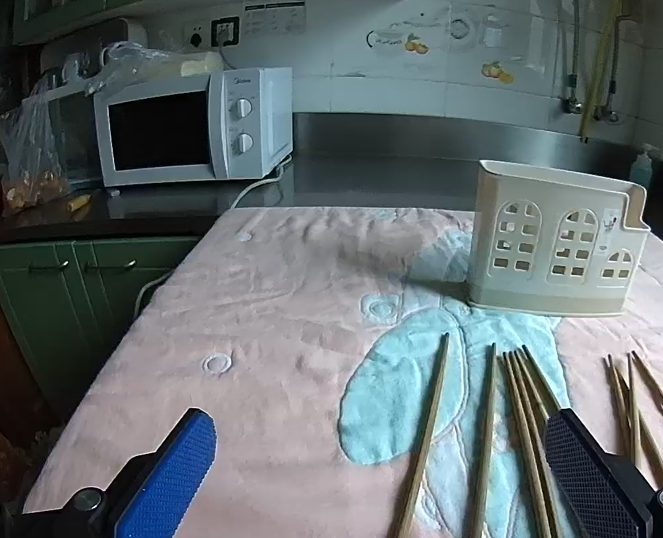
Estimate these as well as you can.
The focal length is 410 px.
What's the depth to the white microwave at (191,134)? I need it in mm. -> 828 millimetres.
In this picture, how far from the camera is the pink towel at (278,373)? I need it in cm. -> The camera is 32.5 centimetres from the pink towel at (278,373).
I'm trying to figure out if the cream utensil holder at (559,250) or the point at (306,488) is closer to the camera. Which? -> The point at (306,488) is in front.
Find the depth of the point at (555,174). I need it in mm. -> Roughly 379 millimetres from the viewpoint.
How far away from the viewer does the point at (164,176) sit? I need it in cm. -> Approximately 88.0 centimetres.
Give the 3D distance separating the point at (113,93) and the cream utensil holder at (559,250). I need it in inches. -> The distance is about 37.1 inches.
